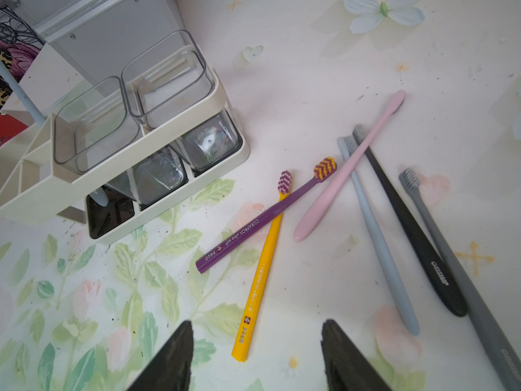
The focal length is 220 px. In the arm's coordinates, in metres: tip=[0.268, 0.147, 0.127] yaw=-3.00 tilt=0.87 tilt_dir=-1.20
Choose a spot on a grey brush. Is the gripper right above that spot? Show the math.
Grey brush: at (513, 375)
Going straight down, the gripper lands at: (293, 311)
Offset right in the image ≈ 0.154 m
Offset up in the image ≈ -0.035 m
Image right, in the arm's axes = (cos(yaw), sin(yaw)) = (cos(-3.00), sin(-3.00)) = (-0.990, -0.141)
Image up, in the arm's axes = (-sin(yaw), cos(yaw)) = (0.141, -0.990)
Move = offset right * image right + offset up * image up = 0.154 * (-0.990, -0.141) + (-0.035) * (0.141, -0.990) = (-0.157, 0.013) m
Goal = tip + move = (0.268, 0.147) + (-0.157, 0.013) = (0.111, 0.160) m
Distance to move = sqrt((-0.157)^2 + 0.013^2) = 0.158 m
Lined up (within 0.02 m)? 0.158 >= 0.02, so no
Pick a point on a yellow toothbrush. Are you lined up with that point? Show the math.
Yellow toothbrush: at (248, 319)
Going straight down, the gripper lands at: (293, 311)
Offset right in the image ≈ -0.040 m
Offset up in the image ≈ -0.006 m
Image right, in the arm's axes = (cos(yaw), sin(yaw)) = (cos(-3.00), sin(-3.00)) = (-0.990, -0.141)
Image up, in the arm's axes = (-sin(yaw), cos(yaw)) = (0.141, -0.990)
Move = offset right * image right + offset up * image up = -0.040 * (-0.990, -0.141) + (-0.006) * (0.141, -0.990) = (0.039, 0.012) m
Goal = tip + move = (0.268, 0.147) + (0.039, 0.012) = (0.307, 0.159) m
Distance to move = sqrt(0.039^2 + 0.012^2) = 0.041 m
Lined up (within 0.02 m)? 0.041 >= 0.02, so no
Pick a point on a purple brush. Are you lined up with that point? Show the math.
Purple brush: at (324, 168)
Going straight down, the gripper lands at: (293, 311)
Offset right in the image ≈ 0.041 m
Offset up in the image ≈ 0.124 m
Image right, in the arm's axes = (cos(yaw), sin(yaw)) = (cos(-3.00), sin(-3.00)) = (-0.990, -0.141)
Image up, in the arm's axes = (-sin(yaw), cos(yaw)) = (0.141, -0.990)
Move = offset right * image right + offset up * image up = 0.041 * (-0.990, -0.141) + 0.124 * (0.141, -0.990) = (-0.023, -0.129) m
Goal = tip + move = (0.268, 0.147) + (-0.023, -0.129) = (0.245, 0.018) m
Distance to move = sqrt((-0.023)^2 + (-0.129)^2) = 0.131 m
Lined up (within 0.02 m)? 0.131 >= 0.02, so no
